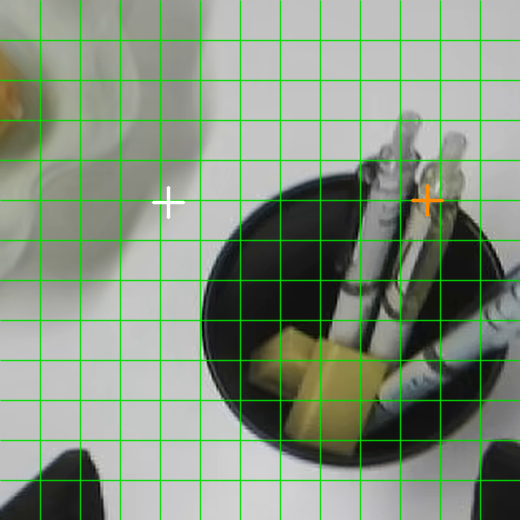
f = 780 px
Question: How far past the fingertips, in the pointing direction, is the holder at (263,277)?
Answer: approx. 0.132 m

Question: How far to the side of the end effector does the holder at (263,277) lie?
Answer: left by 0.006 m

